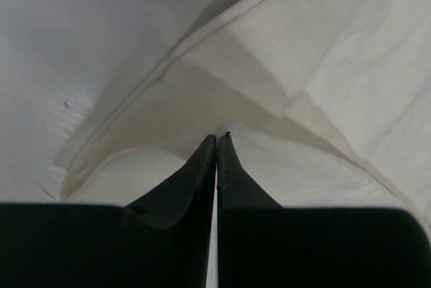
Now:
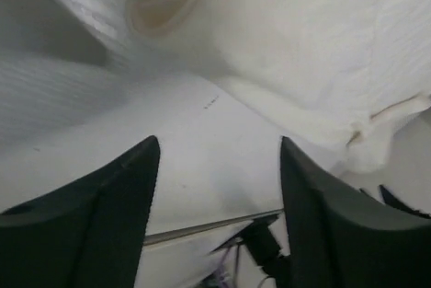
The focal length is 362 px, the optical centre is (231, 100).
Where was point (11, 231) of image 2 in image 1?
on the gripper
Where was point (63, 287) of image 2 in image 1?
on the gripper
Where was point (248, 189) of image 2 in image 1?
out of view
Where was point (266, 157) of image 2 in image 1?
out of view
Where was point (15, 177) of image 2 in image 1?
out of view
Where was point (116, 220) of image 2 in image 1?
on the gripper
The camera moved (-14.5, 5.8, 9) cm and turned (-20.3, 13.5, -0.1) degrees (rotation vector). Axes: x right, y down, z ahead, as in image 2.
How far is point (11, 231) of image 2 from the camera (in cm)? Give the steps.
Same point in image 1: it moves with the camera, so can't triangulate
Estimated depth ≈ 5.1 cm
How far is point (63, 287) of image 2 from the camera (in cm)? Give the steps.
Same point in image 1: it moves with the camera, so can't triangulate
Estimated depth ≈ 6.8 cm
